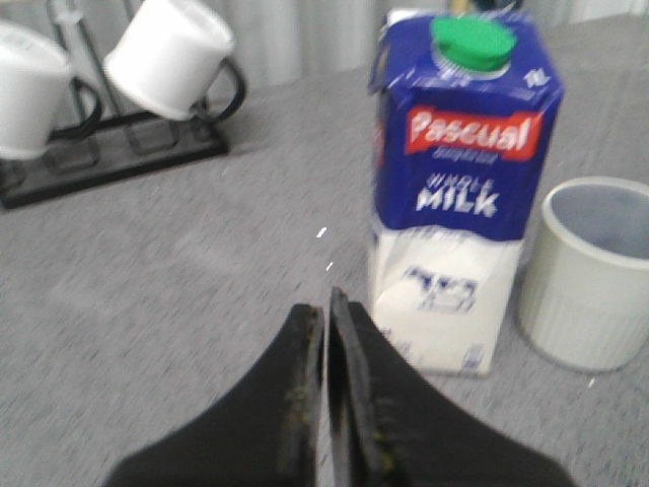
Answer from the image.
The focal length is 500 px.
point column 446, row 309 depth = 10.6 in
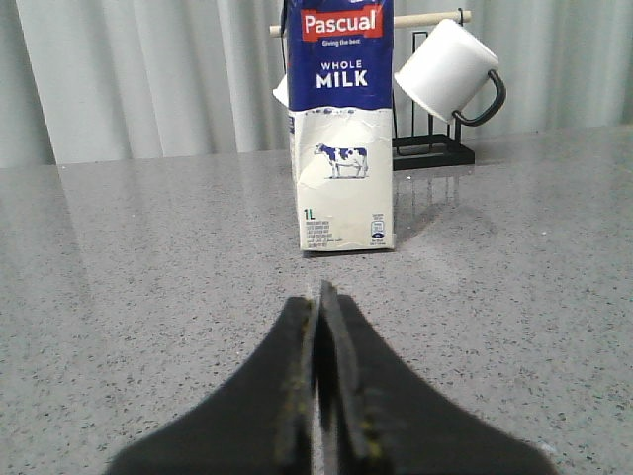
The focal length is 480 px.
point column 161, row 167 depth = 28.5 in
